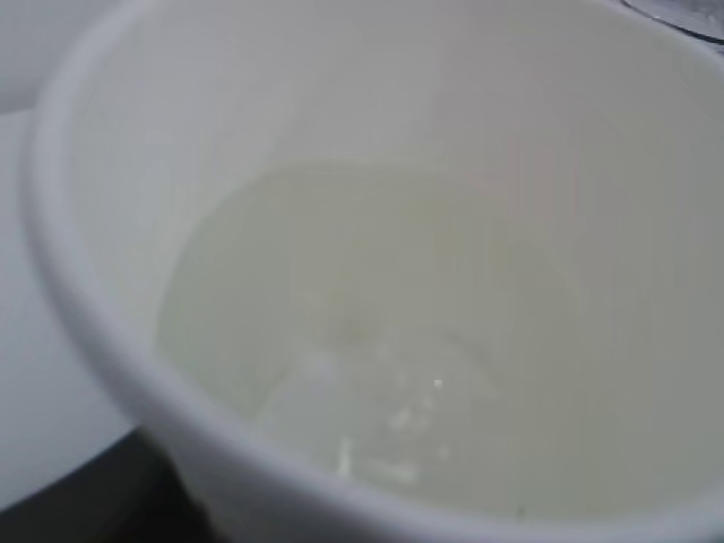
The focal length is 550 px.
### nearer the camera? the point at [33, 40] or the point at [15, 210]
The point at [15, 210].

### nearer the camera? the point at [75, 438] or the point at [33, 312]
The point at [75, 438].

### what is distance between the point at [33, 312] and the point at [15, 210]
They're about 65 mm apart.

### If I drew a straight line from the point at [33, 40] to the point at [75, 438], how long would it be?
~244 mm

